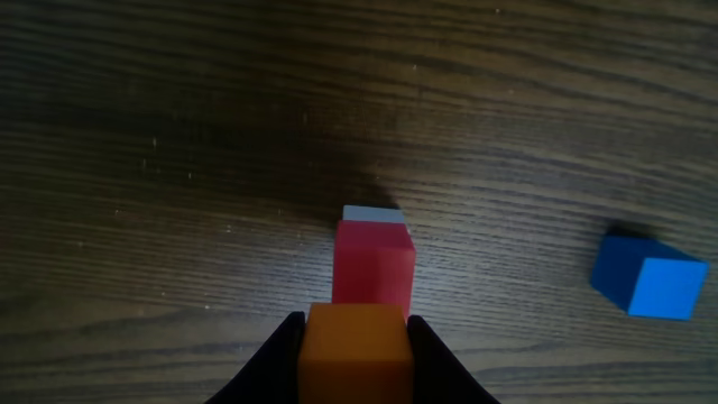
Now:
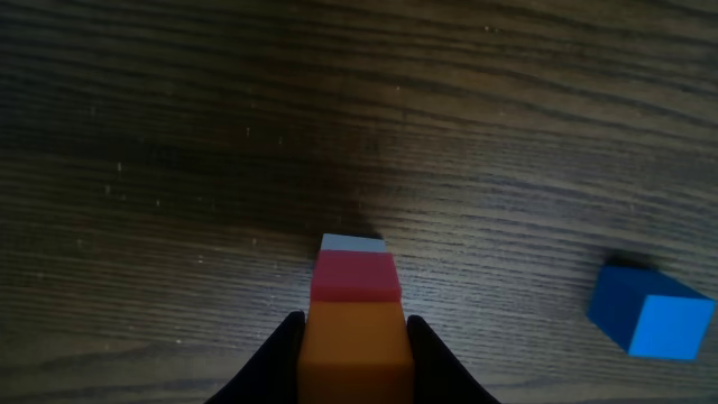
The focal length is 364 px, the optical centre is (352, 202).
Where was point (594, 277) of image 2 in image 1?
[596, 246]
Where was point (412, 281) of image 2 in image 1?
[426, 249]
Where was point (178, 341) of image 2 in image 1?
[207, 307]
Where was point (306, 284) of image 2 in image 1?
[327, 252]
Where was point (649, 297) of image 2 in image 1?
[646, 260]
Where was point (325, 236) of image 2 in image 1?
[346, 207]
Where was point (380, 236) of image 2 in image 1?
[397, 206]
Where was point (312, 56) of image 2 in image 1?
[335, 37]
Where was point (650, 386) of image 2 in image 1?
[647, 350]
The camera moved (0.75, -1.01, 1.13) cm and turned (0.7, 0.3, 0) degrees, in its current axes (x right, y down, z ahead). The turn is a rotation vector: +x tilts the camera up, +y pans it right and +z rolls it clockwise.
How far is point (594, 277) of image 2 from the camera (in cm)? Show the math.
Match in image 1: (596, 246)
Lens distortion: small
Corrected for the turn = (596, 246) rotated by (-0.7, -0.3, 0) degrees = (594, 250)
Shift in y = 250 - 277 = -27 px
Pixels from centre = 250 - 202 = 48 px
Depth = (focal length * move down - pixels from centre * move ahead) / shift = (364 * (-1.01) - 48 * 1.13) / (-27) = (-367.64 - 54.24) / (-27) = -421.88 / (-27) = 15.6 cm
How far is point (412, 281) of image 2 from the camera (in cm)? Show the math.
Match in image 1: (426, 249)
Lens distortion: small
Corrected for the turn = (426, 249) rotated by (-0.7, -0.3, 0) degrees = (424, 253)
Shift in y = 253 - 281 = -28 px
Pixels from centre = 253 - 202 = 51 px
Depth = (focal length * move down - pixels from centre * move ahead) / shift = (364 * (-1.01) - 51 * 1.13) / (-28) = (-367.64 - 57.63) / (-28) = -425.27 / (-28) = 15.2 cm
